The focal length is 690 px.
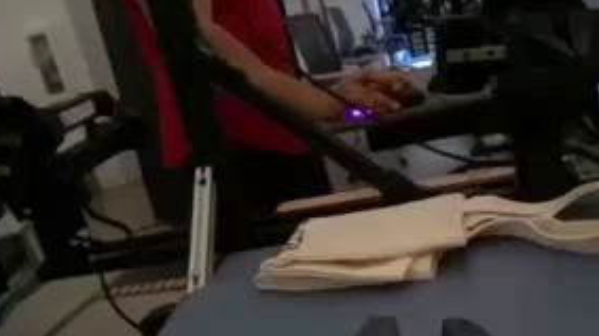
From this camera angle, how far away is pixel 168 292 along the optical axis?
0.814m

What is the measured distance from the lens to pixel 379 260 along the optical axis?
2.033 ft

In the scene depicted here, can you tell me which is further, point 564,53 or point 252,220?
point 252,220

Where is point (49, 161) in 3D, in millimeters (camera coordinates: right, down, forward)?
(-312, -6, 892)

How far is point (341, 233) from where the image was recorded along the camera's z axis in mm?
689

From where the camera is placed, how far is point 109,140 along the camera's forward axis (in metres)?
0.896

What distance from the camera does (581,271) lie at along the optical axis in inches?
20.91

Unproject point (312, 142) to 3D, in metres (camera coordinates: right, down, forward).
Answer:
(0.015, -0.026, 0.747)

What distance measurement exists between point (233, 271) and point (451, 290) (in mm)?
272

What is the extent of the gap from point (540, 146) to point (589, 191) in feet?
0.210

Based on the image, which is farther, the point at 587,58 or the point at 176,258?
the point at 176,258

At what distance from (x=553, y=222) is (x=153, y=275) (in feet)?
1.574

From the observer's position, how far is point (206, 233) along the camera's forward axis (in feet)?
2.458

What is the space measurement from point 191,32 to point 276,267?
0.892 ft

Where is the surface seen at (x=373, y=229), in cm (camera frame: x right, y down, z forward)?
(7.5, 6.2, 68.1)

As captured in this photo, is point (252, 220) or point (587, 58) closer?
point (587, 58)

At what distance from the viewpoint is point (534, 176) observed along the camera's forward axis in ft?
2.229

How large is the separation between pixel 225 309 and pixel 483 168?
1.126ft

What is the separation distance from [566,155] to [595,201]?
0.058 metres

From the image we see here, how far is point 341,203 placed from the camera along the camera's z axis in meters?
0.803

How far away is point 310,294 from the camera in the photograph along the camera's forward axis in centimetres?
62.8
